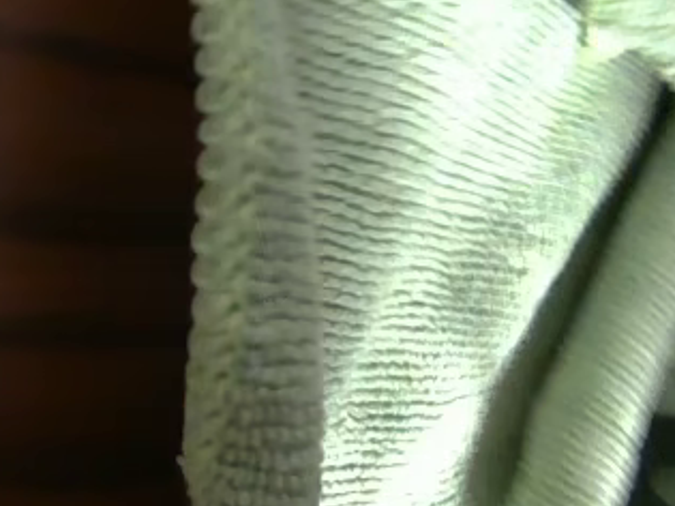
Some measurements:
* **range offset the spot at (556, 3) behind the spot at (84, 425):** 4.1 centimetres
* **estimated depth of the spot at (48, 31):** 6.4 centimetres
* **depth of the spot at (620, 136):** 14.1 centimetres
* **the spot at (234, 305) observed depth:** 7.5 centimetres
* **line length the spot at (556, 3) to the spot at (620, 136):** 3.5 centimetres
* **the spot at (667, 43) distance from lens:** 12.8 centimetres
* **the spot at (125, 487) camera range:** 8.2 centimetres
